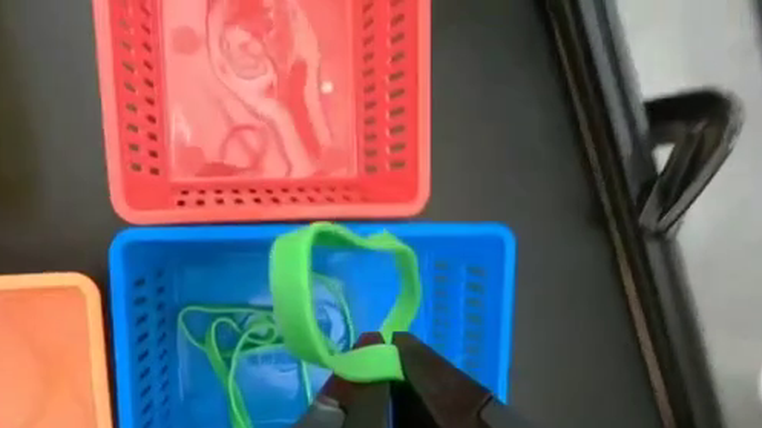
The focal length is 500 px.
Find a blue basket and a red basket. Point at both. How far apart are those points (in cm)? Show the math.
Blue basket: pixel (178, 267), depth ~ 22.9 cm
Red basket: pixel (267, 91), depth ~ 22.6 cm
Offset in the image plane ~ 9.0 cm
Depth offset = 22.9 - 22.6 = 0.3 cm
Distance = sqrt(offset in the image plane**2 + depth offset**2) = sqrt(9.0**2 + 0.3**2) = 9.0 cm
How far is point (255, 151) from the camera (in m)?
0.23
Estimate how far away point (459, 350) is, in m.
0.24
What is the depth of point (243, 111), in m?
0.23
